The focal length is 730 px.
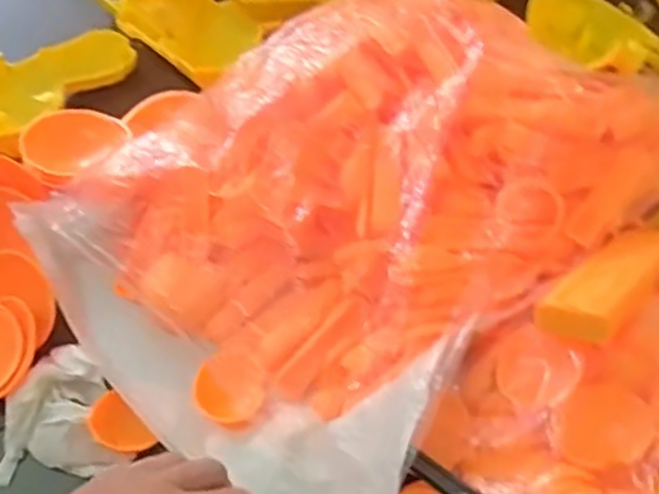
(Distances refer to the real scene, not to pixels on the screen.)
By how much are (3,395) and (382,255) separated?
0.201 m

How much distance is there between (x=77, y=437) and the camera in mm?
357

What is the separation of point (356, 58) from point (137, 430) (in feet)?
0.732

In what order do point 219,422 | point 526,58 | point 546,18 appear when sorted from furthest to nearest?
point 546,18 → point 526,58 → point 219,422

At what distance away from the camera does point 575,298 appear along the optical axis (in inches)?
12.55

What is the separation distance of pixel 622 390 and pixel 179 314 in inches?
8.81

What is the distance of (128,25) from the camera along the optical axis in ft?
1.616

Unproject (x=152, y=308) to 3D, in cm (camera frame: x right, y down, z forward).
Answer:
(-9.4, 3.3, 39.1)

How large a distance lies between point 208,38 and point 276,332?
0.800 feet

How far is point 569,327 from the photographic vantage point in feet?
1.026

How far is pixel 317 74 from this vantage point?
394 millimetres

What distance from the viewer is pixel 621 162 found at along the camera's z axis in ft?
1.228

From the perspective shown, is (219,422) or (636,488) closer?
(636,488)

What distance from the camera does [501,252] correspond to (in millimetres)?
354

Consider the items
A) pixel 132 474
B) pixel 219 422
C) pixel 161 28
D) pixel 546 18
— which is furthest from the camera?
pixel 161 28

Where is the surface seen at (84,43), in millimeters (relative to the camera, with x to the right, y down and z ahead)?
(-160, -132, 488)

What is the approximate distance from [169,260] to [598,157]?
231 millimetres

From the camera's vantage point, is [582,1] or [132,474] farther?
[582,1]

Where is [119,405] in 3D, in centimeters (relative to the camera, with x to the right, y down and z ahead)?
(-10.3, 7.8, 35.7)

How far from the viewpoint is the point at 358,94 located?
395mm

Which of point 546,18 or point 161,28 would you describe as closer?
point 546,18

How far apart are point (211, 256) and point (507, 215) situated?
0.157 metres

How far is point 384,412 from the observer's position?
1.068ft
